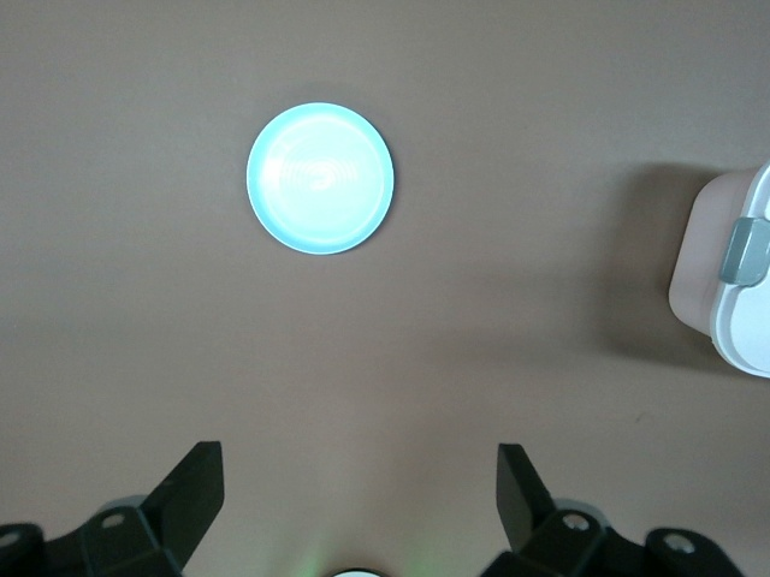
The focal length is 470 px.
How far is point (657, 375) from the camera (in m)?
0.629
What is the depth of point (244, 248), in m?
0.620
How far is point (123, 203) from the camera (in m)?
0.616
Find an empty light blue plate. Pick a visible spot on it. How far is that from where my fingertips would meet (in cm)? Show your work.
Where the fingertips would meet: at (359, 469), depth ≈ 16.4 cm
Empty light blue plate: at (319, 178), depth ≈ 59.2 cm
Ahead = object depth − fingertip depth = 59.2 − 16.4 = 42.8 cm
Right of the fingertips ≈ -7.8 cm
Down from the fingertips ≈ -20.9 cm
Total distance = √(ahead² + right² + down²) = √(42.8² + (-7.8)² + (-20.9)²) = 48.3 cm
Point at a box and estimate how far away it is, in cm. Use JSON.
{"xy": [734, 290], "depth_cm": 45.3}
